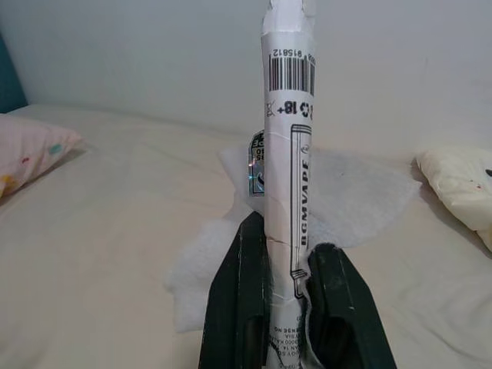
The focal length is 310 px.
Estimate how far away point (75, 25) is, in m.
0.88
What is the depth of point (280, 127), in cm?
7.6
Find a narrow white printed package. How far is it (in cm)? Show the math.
Position in the image: (287, 44)
Edges: (265, 184), (308, 184)
Span in the image = 308 - 265 = 43 px
Real span ~ 1.1 cm
Distance from the camera = focal length * real span / span in the image = 310 * 1.1 / 43 = 7.9 cm
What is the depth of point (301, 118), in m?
0.08
